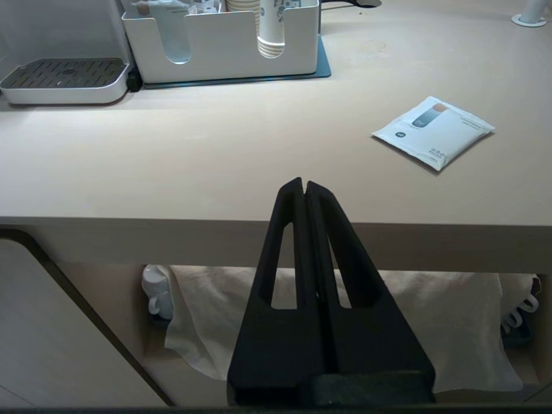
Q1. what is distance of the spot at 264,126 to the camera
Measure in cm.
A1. The camera is 52.5 centimeters from the spot at 264,126.

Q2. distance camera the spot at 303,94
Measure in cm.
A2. The spot at 303,94 sits about 57.7 centimeters away.

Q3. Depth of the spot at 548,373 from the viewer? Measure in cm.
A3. About 73.4 centimeters from the camera.

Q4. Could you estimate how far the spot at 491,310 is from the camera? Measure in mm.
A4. About 705 millimeters.

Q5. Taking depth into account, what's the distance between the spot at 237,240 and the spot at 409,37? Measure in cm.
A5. Approximately 51.1 centimeters.

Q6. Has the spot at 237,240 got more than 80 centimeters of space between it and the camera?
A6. Nope

